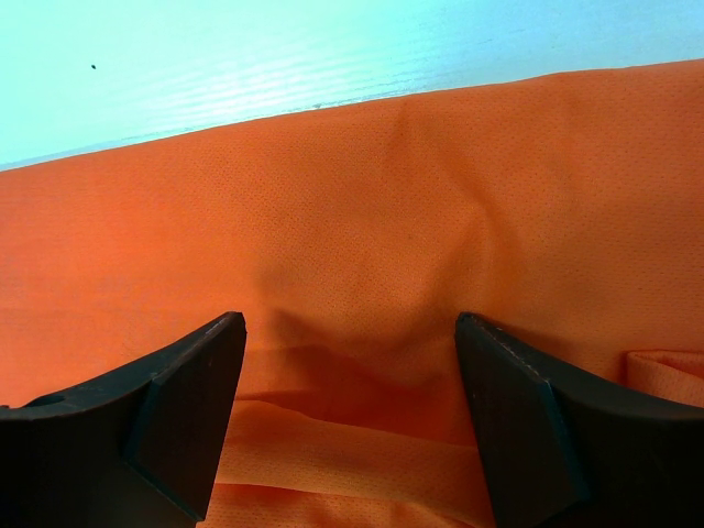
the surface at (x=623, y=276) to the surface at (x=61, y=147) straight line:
21.5 cm
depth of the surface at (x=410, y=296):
14.0 cm
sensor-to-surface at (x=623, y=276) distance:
12.2 cm
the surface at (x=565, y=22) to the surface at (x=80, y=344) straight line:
22.2 cm
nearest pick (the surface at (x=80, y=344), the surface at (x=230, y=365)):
the surface at (x=230, y=365)
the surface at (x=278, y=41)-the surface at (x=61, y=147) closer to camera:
the surface at (x=278, y=41)
